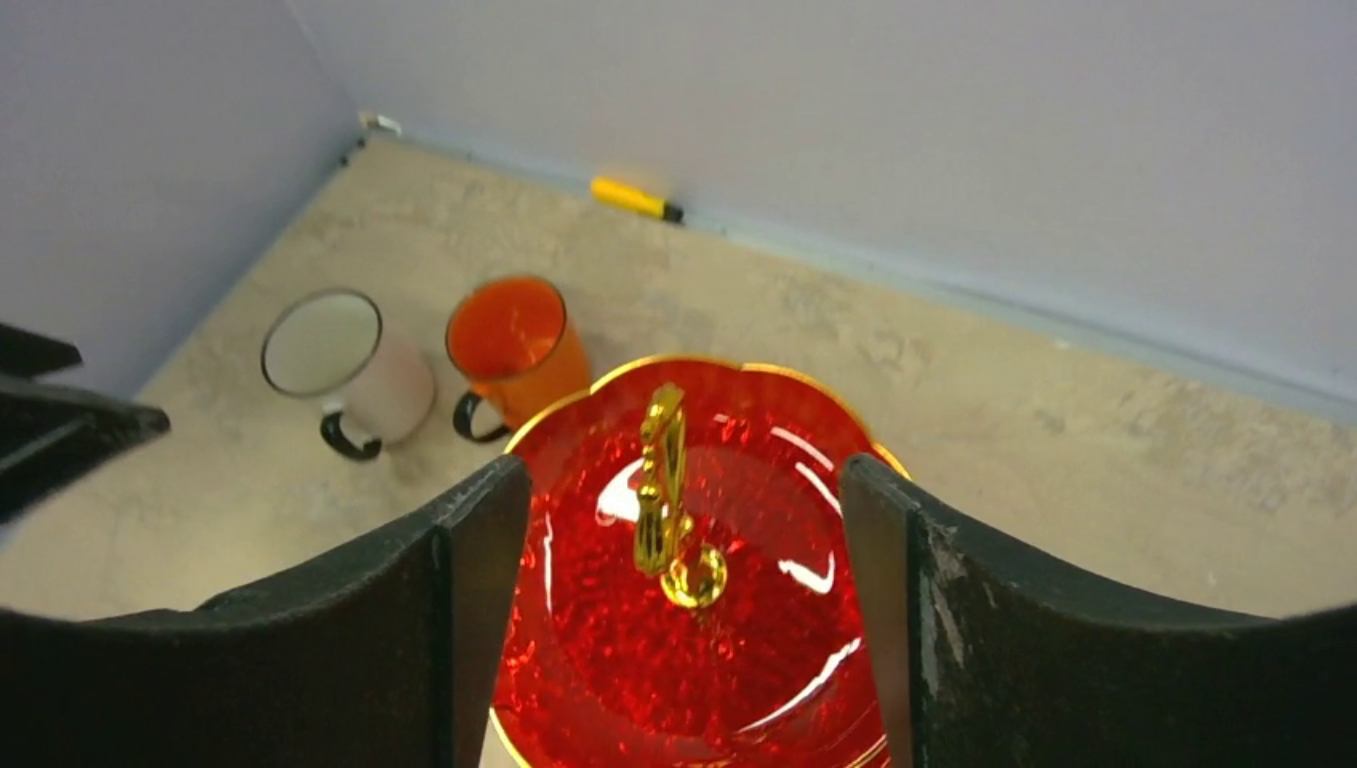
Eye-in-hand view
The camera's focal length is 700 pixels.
Going from the orange mug at <506, 336> to the white mug at <312, 372>, what are the camera-frame left/right, up/down and forward/back distances? Use centimetres.

14.3 cm to the left, 2.7 cm down, 1.5 cm back

Would the white mug at <312, 372> be too wide to fit between fingers spread 10 cm apart?

No

